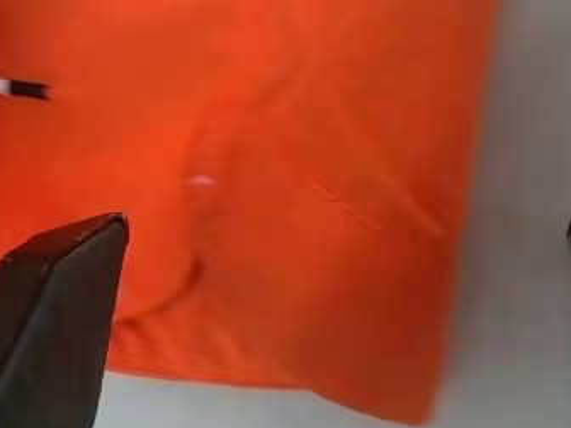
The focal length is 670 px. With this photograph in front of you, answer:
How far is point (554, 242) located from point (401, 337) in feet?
0.093

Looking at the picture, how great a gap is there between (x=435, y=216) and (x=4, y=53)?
8.7cm

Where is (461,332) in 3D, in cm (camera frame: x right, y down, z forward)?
(2.8, 1.9, 10.6)

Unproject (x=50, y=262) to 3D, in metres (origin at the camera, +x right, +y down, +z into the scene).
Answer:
(-0.027, 0.005, 0.077)

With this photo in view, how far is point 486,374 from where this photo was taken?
0.354 ft

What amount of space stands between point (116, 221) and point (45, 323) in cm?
2.8

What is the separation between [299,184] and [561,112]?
0.041m

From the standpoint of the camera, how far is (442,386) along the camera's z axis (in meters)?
0.108

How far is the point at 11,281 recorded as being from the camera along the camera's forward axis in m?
0.075

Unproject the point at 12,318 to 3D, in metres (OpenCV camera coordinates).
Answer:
(-0.028, 0.011, 0.069)

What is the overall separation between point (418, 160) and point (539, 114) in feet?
0.067

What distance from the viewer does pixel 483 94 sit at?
0.096 meters

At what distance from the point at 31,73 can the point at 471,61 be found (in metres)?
0.081

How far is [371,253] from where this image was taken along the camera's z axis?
100 millimetres

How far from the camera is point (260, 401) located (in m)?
0.127

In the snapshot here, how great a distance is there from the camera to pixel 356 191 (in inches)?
3.97

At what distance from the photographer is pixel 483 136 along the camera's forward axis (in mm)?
99

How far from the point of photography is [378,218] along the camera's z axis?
99 millimetres
